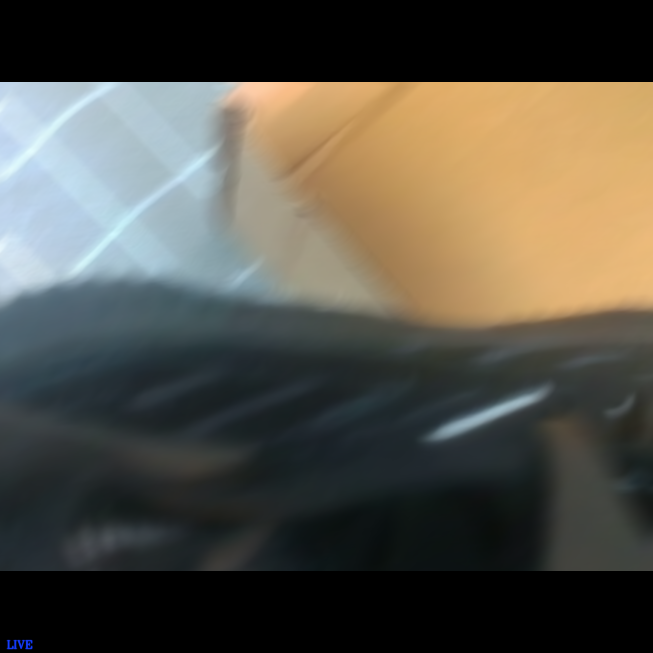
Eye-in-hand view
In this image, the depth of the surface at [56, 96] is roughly 382 mm.
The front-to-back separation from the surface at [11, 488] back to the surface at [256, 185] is 167 mm.
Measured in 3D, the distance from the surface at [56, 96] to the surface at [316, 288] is 149 mm.
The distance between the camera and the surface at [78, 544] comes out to 124 mm.
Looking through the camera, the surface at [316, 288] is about 324 mm away.
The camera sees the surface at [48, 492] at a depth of 124 mm.
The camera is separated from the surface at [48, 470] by 126 mm.
